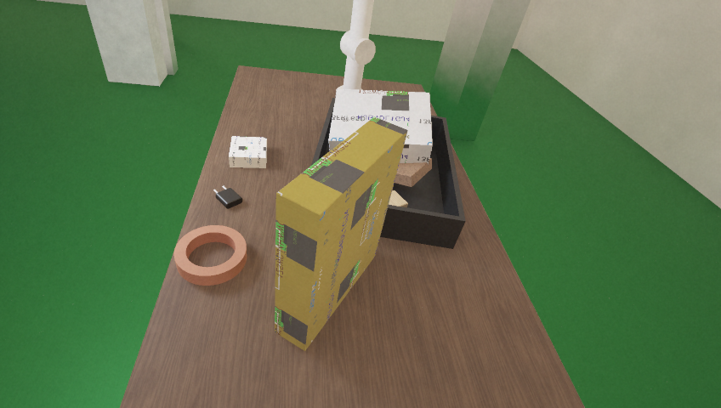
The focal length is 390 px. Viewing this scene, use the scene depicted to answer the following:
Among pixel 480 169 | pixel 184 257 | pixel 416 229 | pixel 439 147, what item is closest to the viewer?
pixel 184 257

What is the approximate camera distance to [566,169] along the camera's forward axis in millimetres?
2420

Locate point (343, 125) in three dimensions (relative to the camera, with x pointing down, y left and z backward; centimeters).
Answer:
(-16.7, 3.5, -82.0)

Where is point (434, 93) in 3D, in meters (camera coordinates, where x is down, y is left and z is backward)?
(-0.785, -0.526, -2.725)

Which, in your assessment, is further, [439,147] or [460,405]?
[439,147]

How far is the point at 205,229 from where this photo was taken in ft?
2.163

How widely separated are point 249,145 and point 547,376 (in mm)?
712

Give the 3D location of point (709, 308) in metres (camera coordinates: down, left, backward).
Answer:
(0.457, -1.533, -1.692)

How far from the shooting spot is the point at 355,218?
19.22 inches

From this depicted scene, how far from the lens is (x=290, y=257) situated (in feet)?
1.444

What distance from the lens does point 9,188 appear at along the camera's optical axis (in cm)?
160.5

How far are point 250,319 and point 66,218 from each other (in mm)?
1395

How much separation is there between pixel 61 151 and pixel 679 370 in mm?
2769

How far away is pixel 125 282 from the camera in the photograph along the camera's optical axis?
1355mm

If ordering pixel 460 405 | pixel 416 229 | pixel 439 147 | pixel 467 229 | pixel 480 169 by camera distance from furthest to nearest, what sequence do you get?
pixel 480 169, pixel 439 147, pixel 467 229, pixel 416 229, pixel 460 405

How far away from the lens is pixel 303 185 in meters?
0.406

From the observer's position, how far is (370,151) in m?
0.475

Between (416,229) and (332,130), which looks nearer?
(416,229)

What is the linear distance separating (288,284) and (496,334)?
0.356 m

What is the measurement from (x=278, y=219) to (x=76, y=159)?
6.161ft

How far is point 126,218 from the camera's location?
1575 mm

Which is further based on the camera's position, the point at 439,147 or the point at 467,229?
the point at 439,147

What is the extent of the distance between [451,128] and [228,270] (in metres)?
2.076
